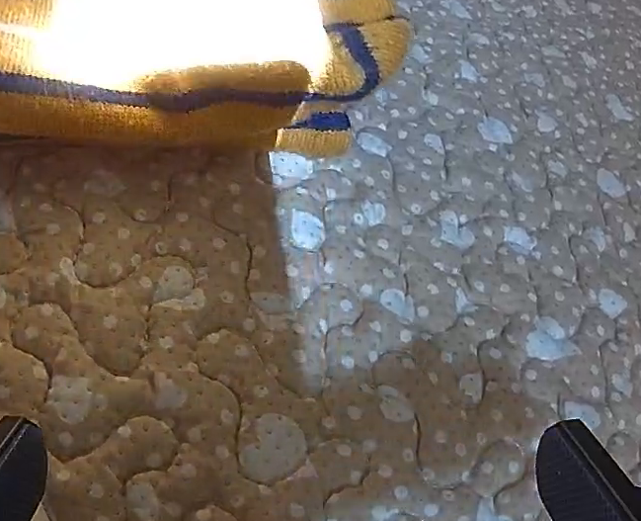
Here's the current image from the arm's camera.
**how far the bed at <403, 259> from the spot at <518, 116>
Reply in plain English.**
0.107 m

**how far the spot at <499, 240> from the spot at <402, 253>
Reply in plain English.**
0.040 m

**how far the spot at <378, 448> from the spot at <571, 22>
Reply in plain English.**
0.294 m

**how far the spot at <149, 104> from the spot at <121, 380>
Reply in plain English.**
0.072 m

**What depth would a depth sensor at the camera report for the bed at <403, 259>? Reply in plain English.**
Depth: 0.186 m.

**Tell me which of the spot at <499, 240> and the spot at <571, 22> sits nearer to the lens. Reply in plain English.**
The spot at <499, 240>, I think.

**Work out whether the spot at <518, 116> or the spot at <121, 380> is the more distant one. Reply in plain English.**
The farther one is the spot at <518, 116>.

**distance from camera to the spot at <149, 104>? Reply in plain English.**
Looks like 0.154 m.

